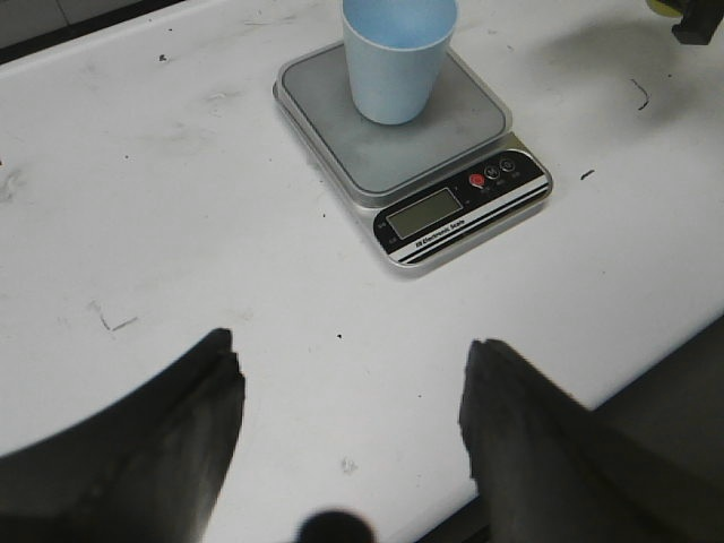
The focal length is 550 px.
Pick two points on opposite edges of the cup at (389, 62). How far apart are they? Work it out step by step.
Physical size ≈ 6.3 cm
Edges: (347, 62), (441, 62)
Size in pixels = 441 - 347 = 94 px
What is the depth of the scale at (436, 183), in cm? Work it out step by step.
Physical size ≈ 14.7 cm
Edges: (336, 187), (487, 87)
Size in pixels = sqrt((487 - 336)^2 + (187 - 87)^2) = 181 px
Distance from the camera = focal length * physical size / size in pixels = 550 * 14.7 / 181 = 44.7 cm
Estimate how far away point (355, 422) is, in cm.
34.6
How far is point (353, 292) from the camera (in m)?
0.389
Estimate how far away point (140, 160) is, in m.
0.437
